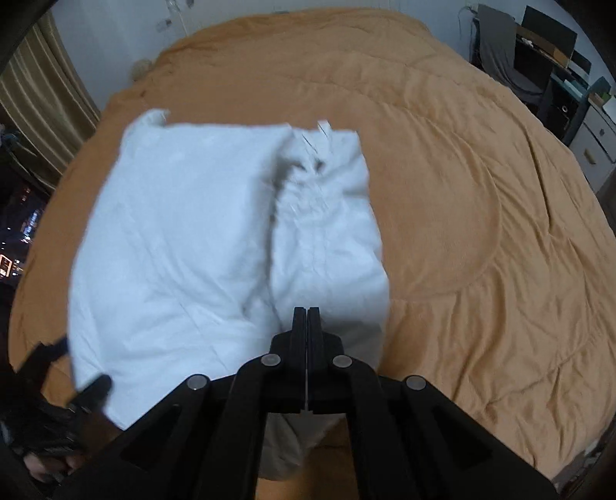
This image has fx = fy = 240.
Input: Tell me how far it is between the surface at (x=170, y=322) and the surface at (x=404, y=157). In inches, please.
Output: ~12.3 in
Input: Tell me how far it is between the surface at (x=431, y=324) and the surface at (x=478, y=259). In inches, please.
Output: ~3.8 in
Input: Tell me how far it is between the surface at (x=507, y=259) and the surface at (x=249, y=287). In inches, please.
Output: ~10.9 in
